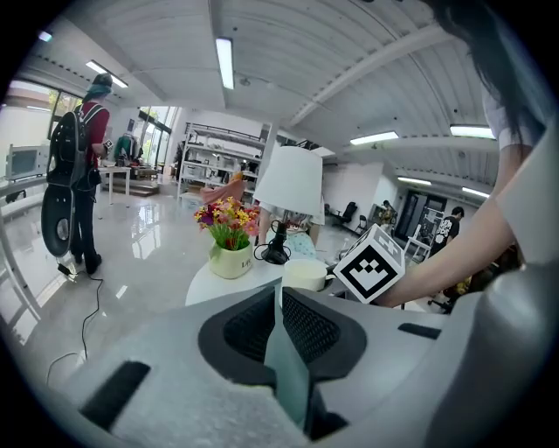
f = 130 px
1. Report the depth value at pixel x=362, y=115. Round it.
About 80 in.
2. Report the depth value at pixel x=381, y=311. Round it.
About 2 in.
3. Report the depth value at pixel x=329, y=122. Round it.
About 109 in.
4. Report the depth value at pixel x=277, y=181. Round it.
About 13 in.
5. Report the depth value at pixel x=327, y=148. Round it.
About 151 in.
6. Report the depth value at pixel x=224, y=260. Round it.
About 12 in.
